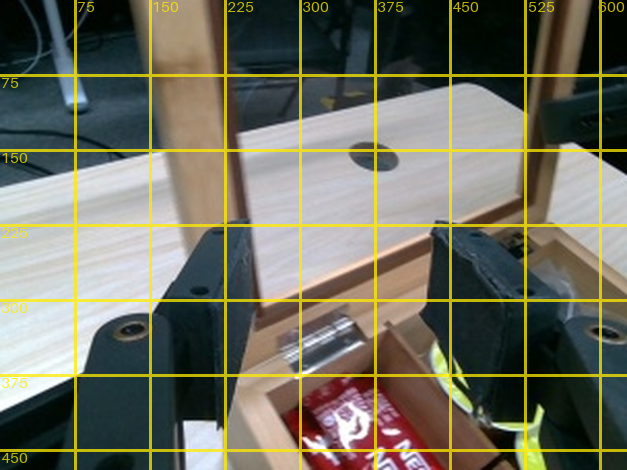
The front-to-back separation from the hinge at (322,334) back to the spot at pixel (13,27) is 144.4 cm.
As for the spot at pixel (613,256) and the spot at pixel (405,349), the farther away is the spot at pixel (613,256).
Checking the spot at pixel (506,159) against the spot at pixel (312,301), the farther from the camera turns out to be the spot at pixel (506,159).
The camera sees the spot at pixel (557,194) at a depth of 44.6 cm.
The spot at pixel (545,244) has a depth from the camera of 27.2 cm.
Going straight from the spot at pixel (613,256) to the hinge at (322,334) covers 31.8 cm.
